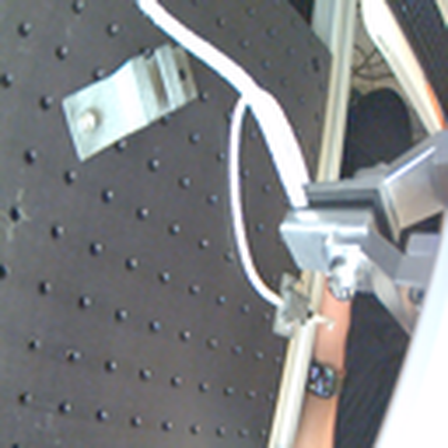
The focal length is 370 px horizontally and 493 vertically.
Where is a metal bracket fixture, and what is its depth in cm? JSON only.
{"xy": [145, 92], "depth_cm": 19.8}
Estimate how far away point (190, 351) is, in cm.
25.3
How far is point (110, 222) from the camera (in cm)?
21.6
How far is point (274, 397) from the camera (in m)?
0.31
